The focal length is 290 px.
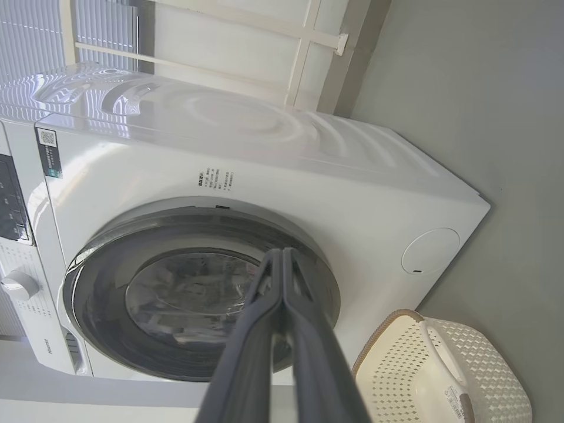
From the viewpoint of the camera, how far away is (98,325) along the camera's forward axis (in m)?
0.458

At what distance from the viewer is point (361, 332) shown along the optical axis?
0.603 meters

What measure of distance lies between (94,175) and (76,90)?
0.181 metres

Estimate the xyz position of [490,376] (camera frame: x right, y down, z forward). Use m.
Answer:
(0.268, 0.212, 0.363)

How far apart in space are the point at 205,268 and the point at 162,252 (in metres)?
0.083

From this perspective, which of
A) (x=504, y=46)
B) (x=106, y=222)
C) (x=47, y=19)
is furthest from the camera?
(x=47, y=19)

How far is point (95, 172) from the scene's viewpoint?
1.156ft

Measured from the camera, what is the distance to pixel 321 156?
445 millimetres

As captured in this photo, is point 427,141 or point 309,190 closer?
point 309,190

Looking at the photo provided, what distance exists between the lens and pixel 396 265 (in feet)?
1.646

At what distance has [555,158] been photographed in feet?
1.266

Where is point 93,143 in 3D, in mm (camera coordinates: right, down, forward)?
(-227, -82, 334)

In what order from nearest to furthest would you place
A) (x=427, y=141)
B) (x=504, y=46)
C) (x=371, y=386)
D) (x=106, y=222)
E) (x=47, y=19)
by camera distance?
(x=106, y=222) → (x=504, y=46) → (x=371, y=386) → (x=427, y=141) → (x=47, y=19)

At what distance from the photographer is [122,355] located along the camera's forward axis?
51.1 centimetres

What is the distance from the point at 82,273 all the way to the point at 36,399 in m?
1.769

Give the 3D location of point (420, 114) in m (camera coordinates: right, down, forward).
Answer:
(0.336, -0.234, 0.697)

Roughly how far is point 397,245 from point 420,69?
0.511 meters

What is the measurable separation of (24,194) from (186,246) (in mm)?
225

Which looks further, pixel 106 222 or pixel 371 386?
pixel 371 386

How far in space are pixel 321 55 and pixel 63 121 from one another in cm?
93.0

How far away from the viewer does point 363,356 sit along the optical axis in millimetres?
541

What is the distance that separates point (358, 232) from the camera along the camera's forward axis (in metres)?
0.449

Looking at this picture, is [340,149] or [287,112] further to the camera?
[287,112]
